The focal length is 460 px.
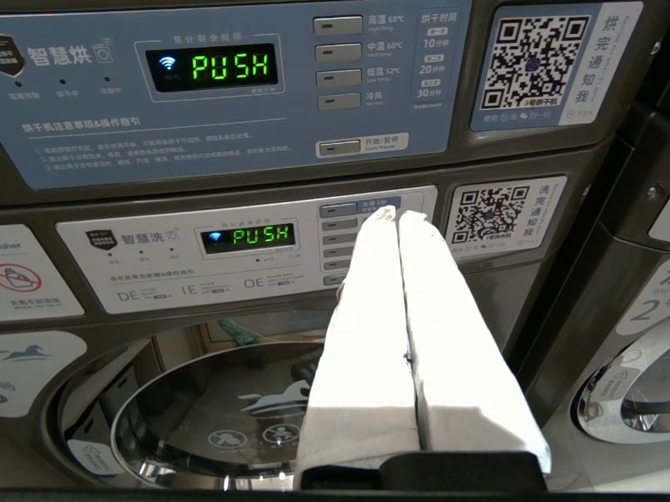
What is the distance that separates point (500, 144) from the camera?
1.125 ft

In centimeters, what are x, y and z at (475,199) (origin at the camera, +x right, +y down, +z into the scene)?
(11.8, -4.4, 38.2)

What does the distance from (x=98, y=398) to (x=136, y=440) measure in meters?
0.133

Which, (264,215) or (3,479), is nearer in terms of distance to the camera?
(264,215)

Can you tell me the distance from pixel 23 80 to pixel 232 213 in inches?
5.64

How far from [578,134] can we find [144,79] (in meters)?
0.311

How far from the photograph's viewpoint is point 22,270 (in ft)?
1.197

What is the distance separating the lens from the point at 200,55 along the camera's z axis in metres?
0.259

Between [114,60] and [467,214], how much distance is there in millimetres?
281

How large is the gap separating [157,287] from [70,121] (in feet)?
0.508

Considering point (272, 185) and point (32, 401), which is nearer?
point (272, 185)

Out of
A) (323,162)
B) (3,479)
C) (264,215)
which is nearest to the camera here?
(323,162)

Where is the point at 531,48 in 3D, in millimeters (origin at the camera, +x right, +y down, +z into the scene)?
(128, -132, 293)

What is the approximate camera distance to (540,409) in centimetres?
75.7

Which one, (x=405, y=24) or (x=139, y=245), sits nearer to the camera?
(x=405, y=24)

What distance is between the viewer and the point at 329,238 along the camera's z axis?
1.233 ft

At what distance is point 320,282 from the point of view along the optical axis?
41.4cm

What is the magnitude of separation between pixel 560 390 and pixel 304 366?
1.389 ft

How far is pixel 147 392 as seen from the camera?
0.540m

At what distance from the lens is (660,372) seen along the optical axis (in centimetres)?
70.1

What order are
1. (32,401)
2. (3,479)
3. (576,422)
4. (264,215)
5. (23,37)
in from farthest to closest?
(576,422)
(3,479)
(32,401)
(264,215)
(23,37)

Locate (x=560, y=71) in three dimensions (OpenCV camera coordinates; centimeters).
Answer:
(15.5, -12.4, 30.8)

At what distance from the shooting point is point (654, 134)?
40.8cm
